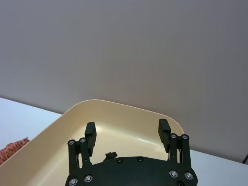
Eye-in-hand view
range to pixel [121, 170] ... 11 centimetres.
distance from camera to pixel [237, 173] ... 31 centimetres.
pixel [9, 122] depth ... 42 centimetres.
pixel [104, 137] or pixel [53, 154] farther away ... Pixel [104, 137].
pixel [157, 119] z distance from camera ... 34 centimetres.
